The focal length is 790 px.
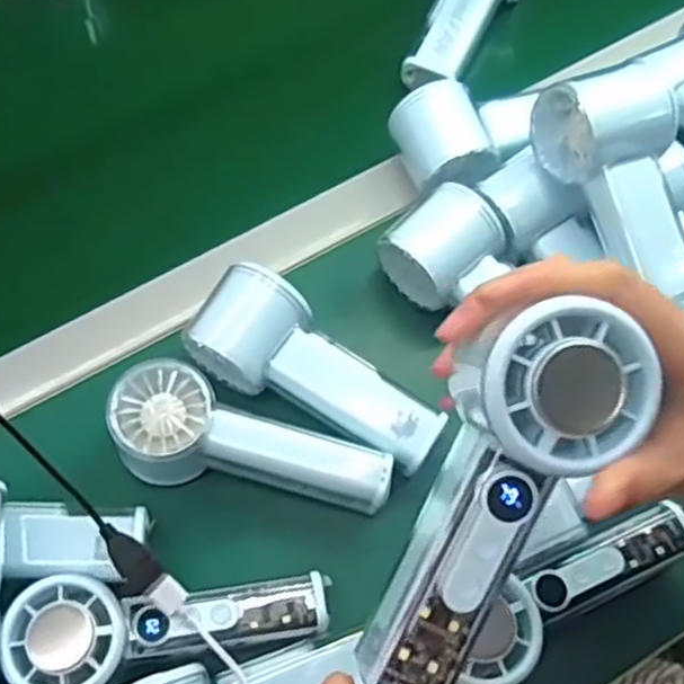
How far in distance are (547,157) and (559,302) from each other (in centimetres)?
23.4

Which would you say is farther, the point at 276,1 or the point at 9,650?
the point at 276,1

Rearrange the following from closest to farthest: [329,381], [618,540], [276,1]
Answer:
[618,540] → [329,381] → [276,1]

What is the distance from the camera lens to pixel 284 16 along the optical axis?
0.86 metres

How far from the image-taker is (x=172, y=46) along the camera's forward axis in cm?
83.3

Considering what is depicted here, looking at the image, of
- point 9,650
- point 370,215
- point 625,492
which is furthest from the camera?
point 370,215

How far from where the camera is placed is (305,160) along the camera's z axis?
0.93 meters

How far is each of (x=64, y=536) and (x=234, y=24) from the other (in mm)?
612

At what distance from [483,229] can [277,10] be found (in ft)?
1.66

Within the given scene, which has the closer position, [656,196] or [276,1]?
[656,196]

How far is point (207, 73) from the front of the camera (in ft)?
2.83

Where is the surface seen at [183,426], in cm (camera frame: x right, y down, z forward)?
(-8.4, 4.4, 41.2)

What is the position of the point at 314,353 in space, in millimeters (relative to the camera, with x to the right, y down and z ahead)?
(-16, 6, 452)

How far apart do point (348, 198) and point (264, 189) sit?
413mm

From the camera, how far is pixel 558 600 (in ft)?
1.26

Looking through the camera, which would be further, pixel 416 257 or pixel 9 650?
pixel 416 257

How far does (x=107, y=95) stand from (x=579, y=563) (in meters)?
0.67

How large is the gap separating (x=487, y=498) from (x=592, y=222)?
24.6cm

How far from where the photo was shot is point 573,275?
259 millimetres

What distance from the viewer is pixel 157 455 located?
0.40 metres

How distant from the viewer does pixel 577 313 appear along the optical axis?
25.7 centimetres

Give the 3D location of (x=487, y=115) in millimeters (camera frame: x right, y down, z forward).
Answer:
(97, -151, 534)

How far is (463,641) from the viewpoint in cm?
27.1
